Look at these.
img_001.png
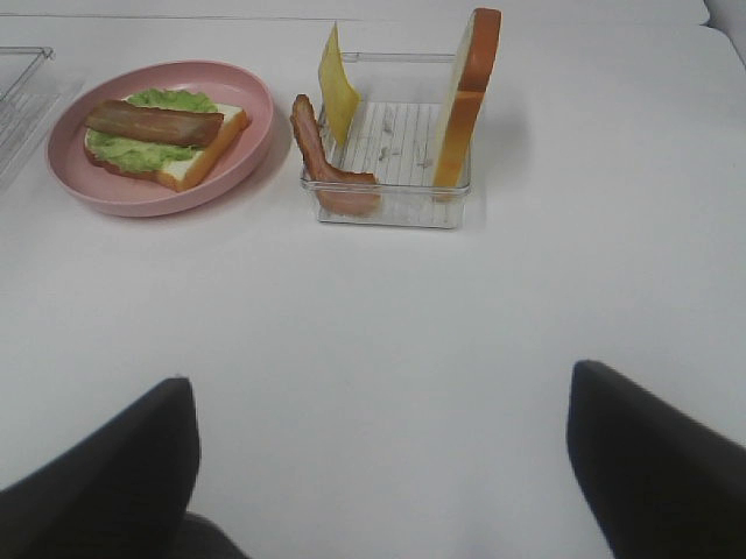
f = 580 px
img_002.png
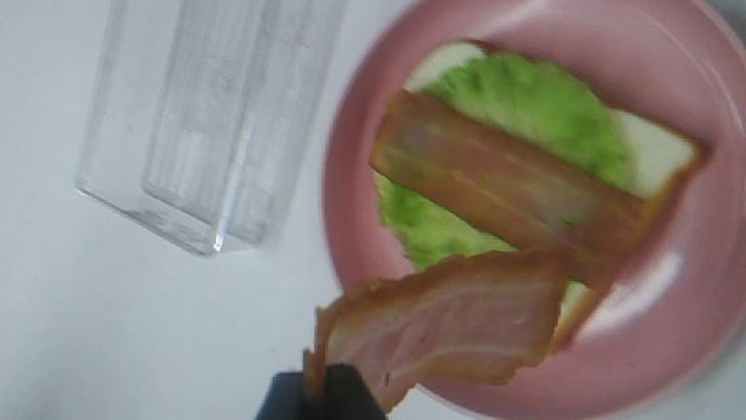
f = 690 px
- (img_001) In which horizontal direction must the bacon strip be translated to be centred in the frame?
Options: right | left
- right
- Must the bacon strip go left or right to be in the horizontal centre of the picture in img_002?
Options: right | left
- left
